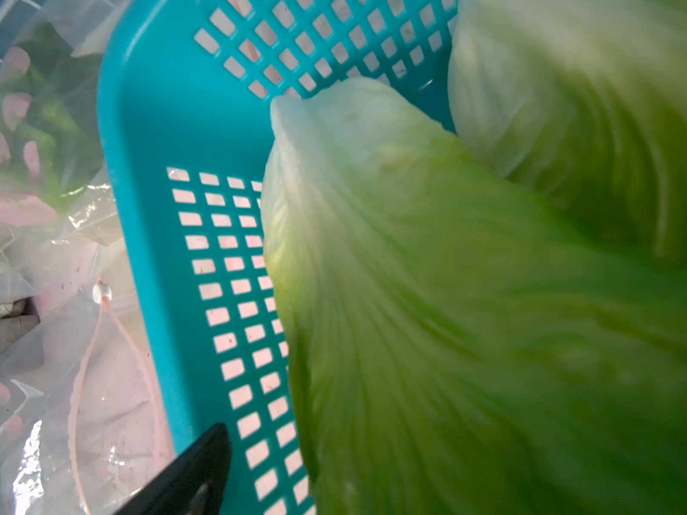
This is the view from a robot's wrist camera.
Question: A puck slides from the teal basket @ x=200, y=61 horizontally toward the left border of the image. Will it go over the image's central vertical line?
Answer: No.

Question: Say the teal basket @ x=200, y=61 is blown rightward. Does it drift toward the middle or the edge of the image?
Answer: The middle.

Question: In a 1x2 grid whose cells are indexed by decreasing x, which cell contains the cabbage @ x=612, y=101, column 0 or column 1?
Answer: Column 0.

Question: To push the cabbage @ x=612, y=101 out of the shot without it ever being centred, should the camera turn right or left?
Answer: Left.

